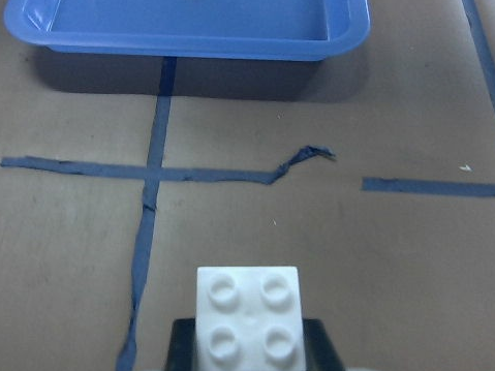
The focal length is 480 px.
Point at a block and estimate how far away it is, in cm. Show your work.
Position in the image: (249, 332)
Opposite edges: (196, 325), (302, 325)
Size in the image = 302 - 196 = 106 px
True size ≈ 3.1 cm
Distance = focal length · true size / size in the image = 480 · 3.1 / 106 = 14.0 cm
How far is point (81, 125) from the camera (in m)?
0.333
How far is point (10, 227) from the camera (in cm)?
29.5
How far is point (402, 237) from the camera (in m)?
0.288
